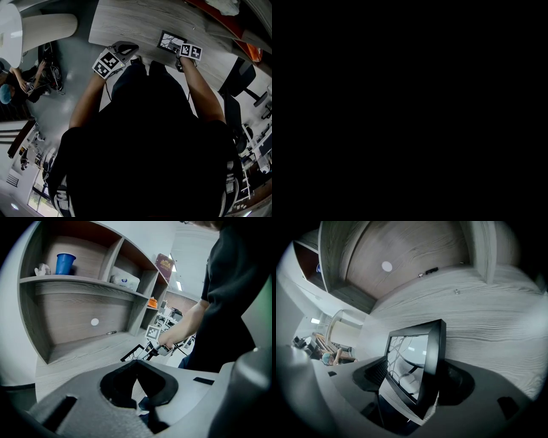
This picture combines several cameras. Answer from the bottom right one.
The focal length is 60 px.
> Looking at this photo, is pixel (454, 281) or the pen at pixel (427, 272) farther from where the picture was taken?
The pen at pixel (427, 272) sits farther back.
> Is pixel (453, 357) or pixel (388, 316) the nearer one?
I'd say pixel (453, 357).
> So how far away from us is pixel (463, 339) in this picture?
Looks like 87 mm.
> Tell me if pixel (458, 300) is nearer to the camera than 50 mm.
no
